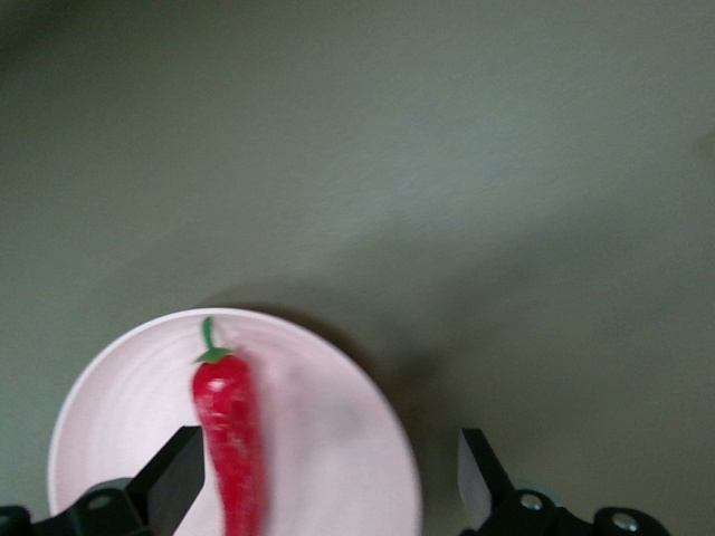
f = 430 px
range to the point at x=362, y=460 = 232 mm
red chili (x, y) = x=230, y=436
